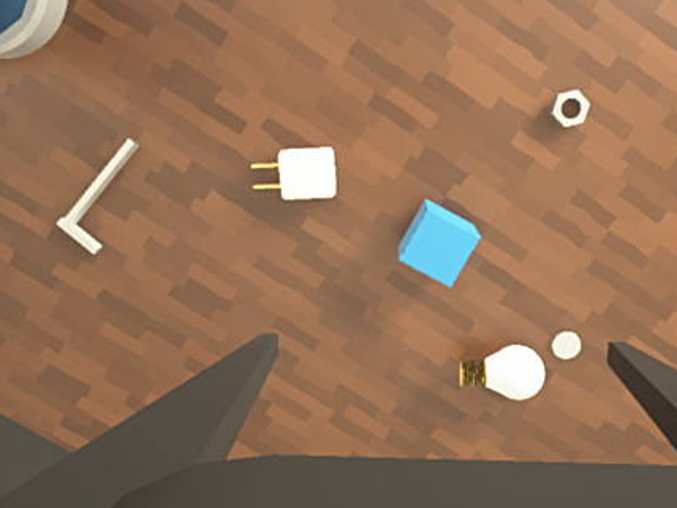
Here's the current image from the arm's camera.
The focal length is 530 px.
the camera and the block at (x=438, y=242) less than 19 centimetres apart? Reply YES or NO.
NO
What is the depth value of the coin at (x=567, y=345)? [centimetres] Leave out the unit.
34.3
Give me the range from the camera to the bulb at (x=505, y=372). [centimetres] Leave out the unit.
32.5
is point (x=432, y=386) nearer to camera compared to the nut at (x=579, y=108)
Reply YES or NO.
NO
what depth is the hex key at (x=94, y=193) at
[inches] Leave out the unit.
13.8
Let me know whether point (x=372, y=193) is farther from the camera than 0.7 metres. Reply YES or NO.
NO
